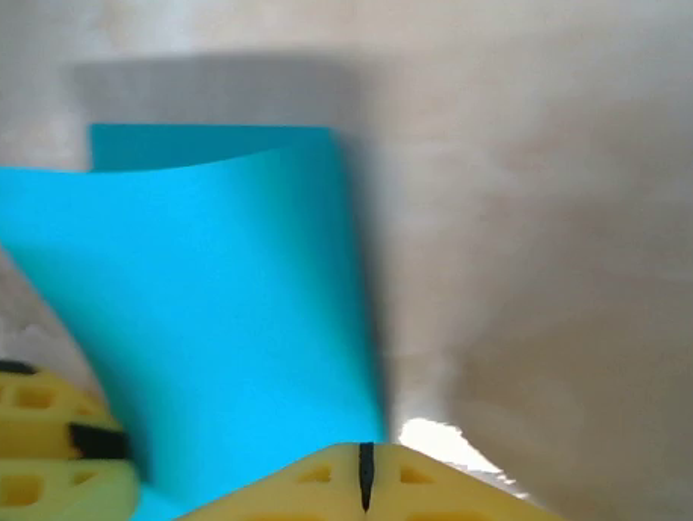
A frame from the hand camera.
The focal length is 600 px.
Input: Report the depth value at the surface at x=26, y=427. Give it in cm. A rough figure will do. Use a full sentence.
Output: The camera sees the surface at x=26, y=427 at a depth of 16 cm.
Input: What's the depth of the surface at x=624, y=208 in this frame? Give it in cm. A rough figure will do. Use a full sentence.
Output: The camera sees the surface at x=624, y=208 at a depth of 8 cm.
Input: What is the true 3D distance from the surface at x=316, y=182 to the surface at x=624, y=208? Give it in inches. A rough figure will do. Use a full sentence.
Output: Going straight from the surface at x=316, y=182 to the surface at x=624, y=208 covers 2 in.
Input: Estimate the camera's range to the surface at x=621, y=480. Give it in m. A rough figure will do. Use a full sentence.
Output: The depth of the surface at x=621, y=480 is 0.08 m.
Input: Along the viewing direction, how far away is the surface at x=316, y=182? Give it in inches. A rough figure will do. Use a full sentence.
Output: The range from the camera to the surface at x=316, y=182 is 4 in.
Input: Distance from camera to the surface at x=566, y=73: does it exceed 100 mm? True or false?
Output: False.
